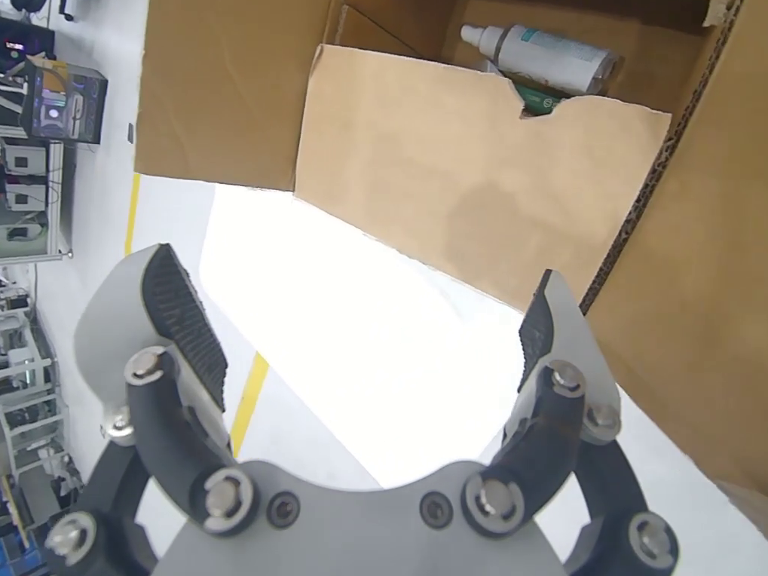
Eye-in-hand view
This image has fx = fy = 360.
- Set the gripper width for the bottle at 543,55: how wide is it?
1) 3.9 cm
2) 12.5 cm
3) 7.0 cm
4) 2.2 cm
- 1)
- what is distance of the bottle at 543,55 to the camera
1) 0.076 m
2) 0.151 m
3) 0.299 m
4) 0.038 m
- 3)
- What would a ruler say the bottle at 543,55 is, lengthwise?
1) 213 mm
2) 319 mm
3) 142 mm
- 3)
